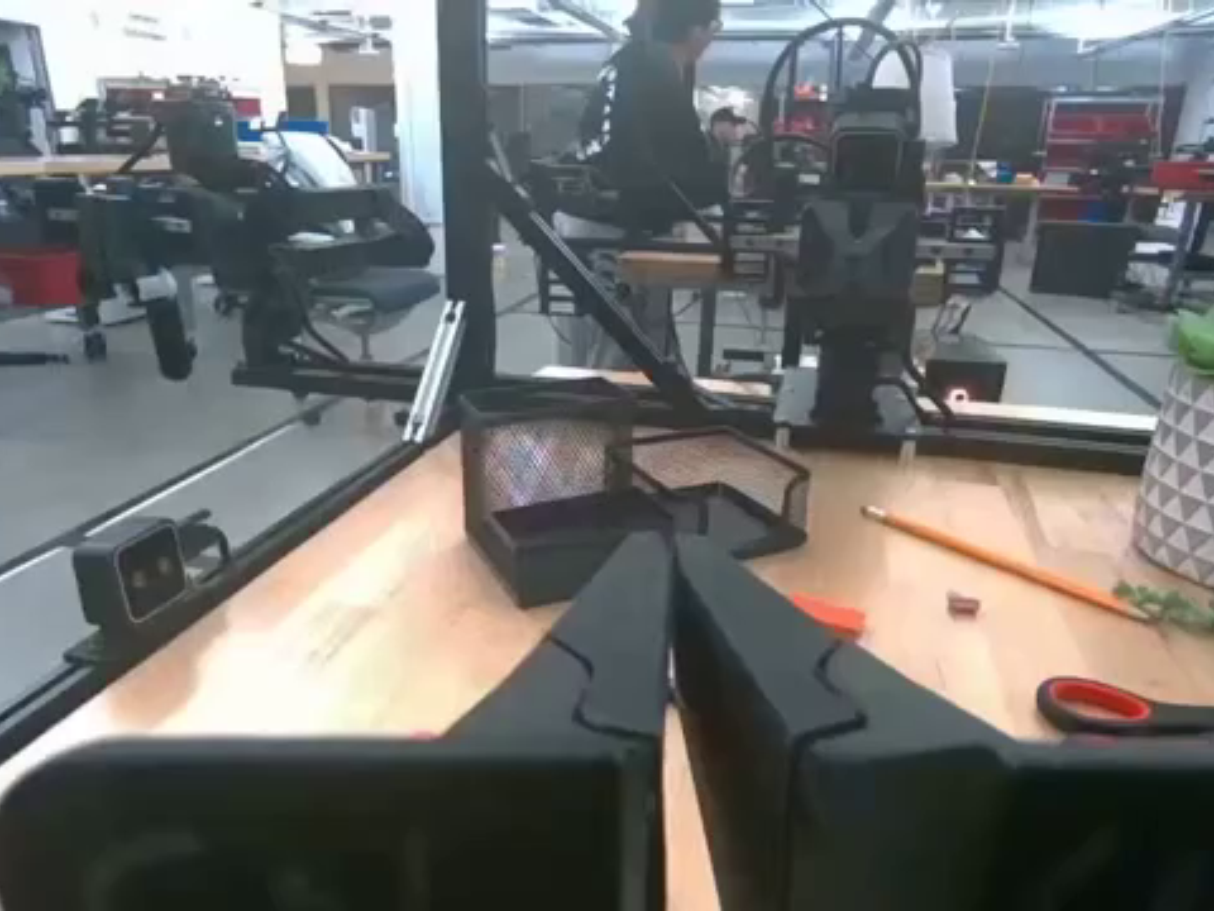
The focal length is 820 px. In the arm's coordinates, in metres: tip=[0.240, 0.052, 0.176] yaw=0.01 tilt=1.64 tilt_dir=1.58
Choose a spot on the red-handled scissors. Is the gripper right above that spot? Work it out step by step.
Red-handled scissors: pixel (1129, 717)
Going straight down, the gripper lands: below the image
Offset right in the image ≈ 0.246 m
Offset up in the image ≈ 0.228 m
Image right, in the arm's axes = (cos(yaw), sin(yaw)) = (cos(0.01), sin(0.01)) = (1.000, 0.010)
Image up, in the arm's axes = (-sin(yaw), cos(yaw)) = (-0.010, 1.000)
Move = offset right × image right + offset up × image up = 0.246 × (1.000, 0.010) + 0.228 × (-0.010, 1.000) = (0.244, 0.230) m
New position = tip + move = (0.240, 0.052) + (0.244, 0.230) = (0.484, 0.282) m
Length of the move = √(0.244² + 0.230²) = 0.335 m
Lined up (within 0.02 m)? 0.335 ≥ 0.02, so no
